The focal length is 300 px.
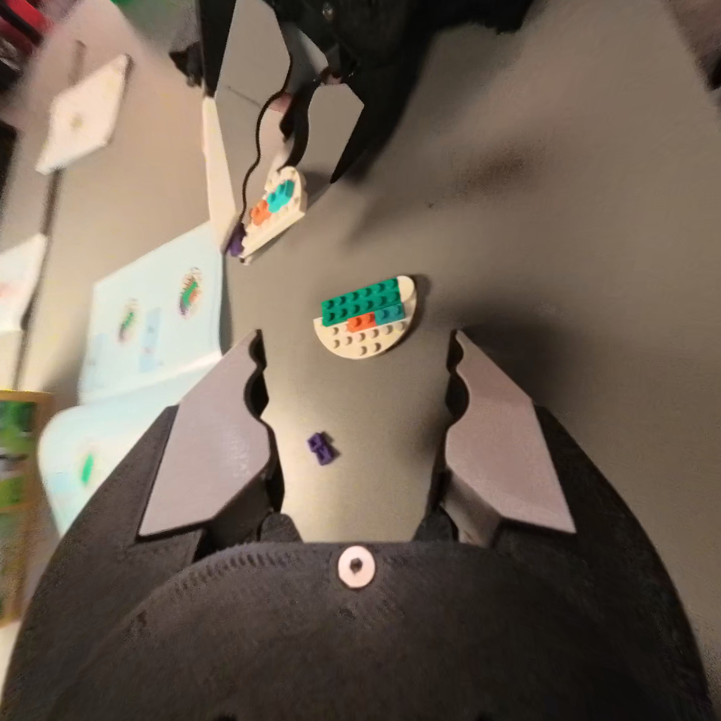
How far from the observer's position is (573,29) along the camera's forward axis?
6.18 inches

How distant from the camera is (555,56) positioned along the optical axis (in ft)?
0.519

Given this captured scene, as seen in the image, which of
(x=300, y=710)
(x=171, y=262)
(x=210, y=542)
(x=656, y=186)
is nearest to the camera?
(x=300, y=710)

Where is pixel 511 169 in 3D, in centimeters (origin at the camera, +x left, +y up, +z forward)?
(-7.8, 9.9, 15.7)

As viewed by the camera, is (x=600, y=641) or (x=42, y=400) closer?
(x=600, y=641)

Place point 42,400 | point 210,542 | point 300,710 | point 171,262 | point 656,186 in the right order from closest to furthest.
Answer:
point 300,710
point 210,542
point 656,186
point 171,262
point 42,400

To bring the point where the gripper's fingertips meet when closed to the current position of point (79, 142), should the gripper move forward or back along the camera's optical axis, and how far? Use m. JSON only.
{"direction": "forward", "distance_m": 0.250}

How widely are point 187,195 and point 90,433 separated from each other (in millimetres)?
215

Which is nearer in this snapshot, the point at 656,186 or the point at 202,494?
the point at 202,494

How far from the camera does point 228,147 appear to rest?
0.135 meters

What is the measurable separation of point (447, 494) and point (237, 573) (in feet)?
0.155

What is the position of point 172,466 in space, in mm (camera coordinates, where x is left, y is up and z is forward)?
(44, -25, 71)

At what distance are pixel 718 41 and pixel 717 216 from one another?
0.082 metres

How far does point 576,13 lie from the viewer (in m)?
0.157

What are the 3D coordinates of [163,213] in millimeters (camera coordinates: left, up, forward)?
(186, 139, 286)

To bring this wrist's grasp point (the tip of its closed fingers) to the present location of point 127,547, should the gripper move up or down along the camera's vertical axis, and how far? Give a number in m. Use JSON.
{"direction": "down", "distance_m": 0.050}

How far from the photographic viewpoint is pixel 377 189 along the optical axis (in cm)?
19.0

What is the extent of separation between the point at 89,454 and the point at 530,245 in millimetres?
315

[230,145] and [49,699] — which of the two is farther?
[230,145]

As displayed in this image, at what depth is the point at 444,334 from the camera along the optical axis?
155 millimetres

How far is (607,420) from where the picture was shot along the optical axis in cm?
12.2

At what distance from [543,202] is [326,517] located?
194mm

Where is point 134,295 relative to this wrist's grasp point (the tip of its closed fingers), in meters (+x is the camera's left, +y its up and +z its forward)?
(0.207, 0.045, 0.125)

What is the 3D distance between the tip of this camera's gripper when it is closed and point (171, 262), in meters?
0.211

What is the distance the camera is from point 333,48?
0.465 feet

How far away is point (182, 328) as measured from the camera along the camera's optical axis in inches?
9.39

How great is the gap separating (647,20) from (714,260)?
125 millimetres
